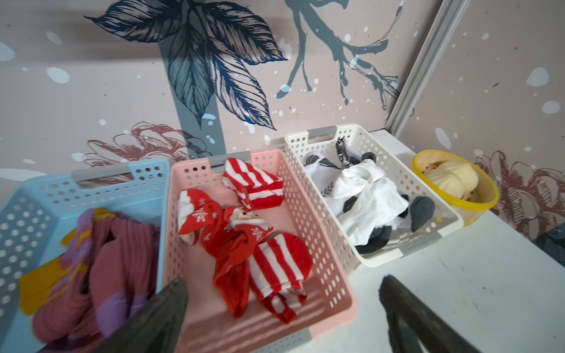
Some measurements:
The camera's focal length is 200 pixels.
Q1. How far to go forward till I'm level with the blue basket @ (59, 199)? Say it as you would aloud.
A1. two hundred seventeen millimetres

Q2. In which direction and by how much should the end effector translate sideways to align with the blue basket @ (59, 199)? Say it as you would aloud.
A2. three hundred seventy-three millimetres to the left

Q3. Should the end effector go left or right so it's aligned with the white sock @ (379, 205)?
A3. right

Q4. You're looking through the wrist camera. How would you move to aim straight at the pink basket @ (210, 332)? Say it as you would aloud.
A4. ninety-two millimetres to the left, two hundred five millimetres down

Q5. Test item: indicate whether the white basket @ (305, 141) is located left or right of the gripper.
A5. right

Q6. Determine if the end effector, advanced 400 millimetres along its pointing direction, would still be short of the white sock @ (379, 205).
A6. no

